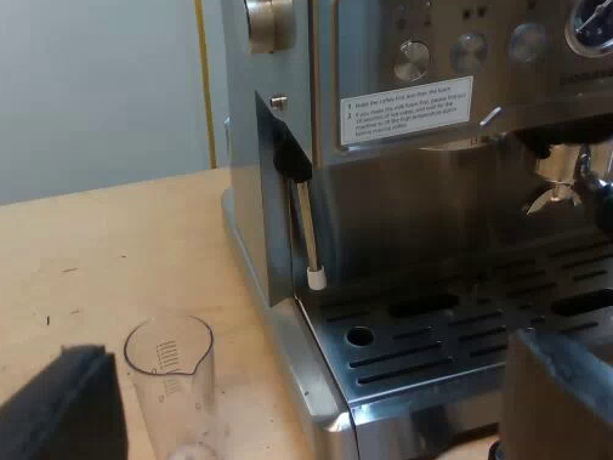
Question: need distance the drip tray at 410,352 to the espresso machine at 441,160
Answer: Approx. 13.6 centimetres

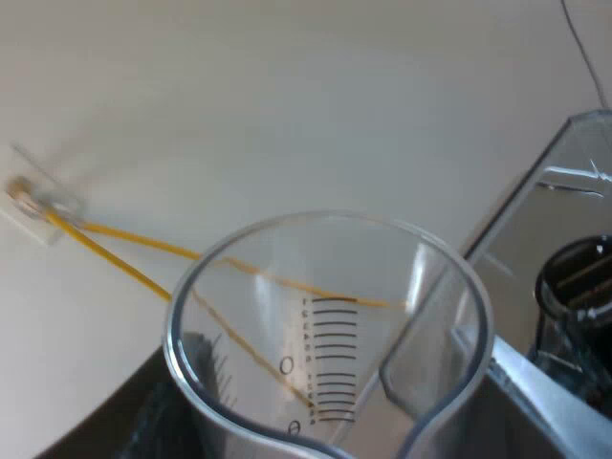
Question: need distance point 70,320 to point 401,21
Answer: Approx. 62.6 centimetres

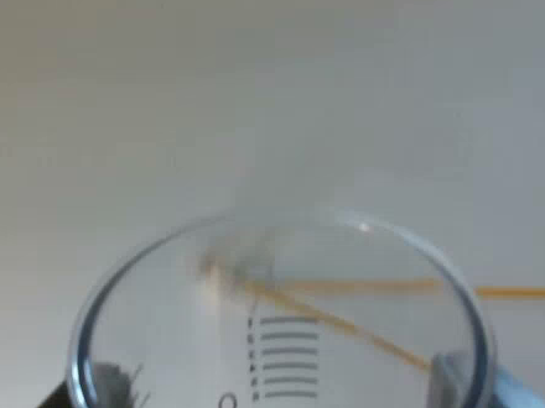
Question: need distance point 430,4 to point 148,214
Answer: Approx. 38.5 centimetres

